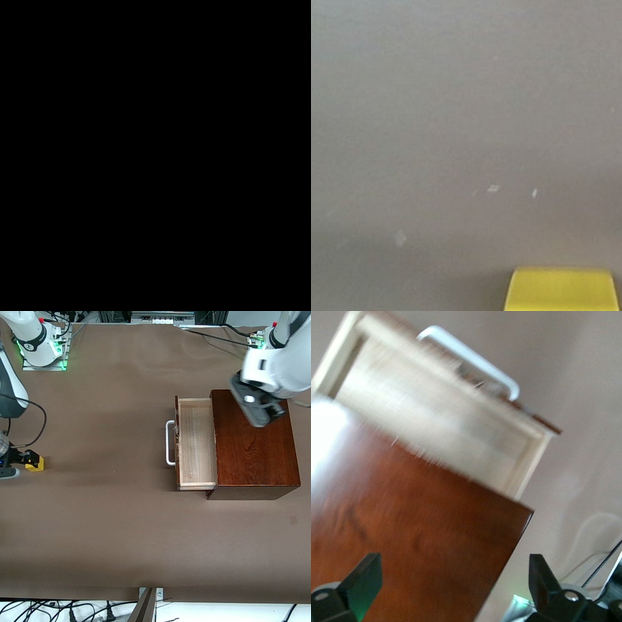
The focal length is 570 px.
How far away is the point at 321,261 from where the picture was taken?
0.309 metres

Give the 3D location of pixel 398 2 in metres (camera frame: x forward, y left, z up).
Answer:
(0.278, 0.032, 0.074)

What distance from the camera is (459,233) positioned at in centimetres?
29.3

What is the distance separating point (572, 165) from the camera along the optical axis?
0.906 feet

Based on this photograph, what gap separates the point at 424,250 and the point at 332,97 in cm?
8.9

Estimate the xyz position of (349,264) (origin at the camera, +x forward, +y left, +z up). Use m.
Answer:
(0.306, 0.058, -0.056)

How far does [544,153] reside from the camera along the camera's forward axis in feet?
0.911

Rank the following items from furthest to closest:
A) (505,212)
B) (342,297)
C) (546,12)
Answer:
1. (342,297)
2. (505,212)
3. (546,12)

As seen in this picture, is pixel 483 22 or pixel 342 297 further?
pixel 342 297

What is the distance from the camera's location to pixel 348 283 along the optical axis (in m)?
0.308

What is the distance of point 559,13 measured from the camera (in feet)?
0.869

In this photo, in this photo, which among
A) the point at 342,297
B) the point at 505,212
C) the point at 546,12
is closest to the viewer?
the point at 546,12

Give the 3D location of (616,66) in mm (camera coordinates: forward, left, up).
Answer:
(264, -72, 43)

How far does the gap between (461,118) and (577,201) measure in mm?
71

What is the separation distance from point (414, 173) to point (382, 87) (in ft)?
0.149

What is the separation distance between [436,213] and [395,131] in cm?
4.6

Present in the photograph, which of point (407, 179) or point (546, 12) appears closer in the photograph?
point (546, 12)

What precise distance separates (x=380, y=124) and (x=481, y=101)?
0.052 m

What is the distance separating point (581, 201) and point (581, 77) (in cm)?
6.2

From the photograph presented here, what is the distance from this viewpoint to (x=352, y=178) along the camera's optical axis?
11.72 inches

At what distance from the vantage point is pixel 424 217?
29.5 centimetres

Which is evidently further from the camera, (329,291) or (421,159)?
(329,291)

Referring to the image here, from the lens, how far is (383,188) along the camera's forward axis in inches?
11.64
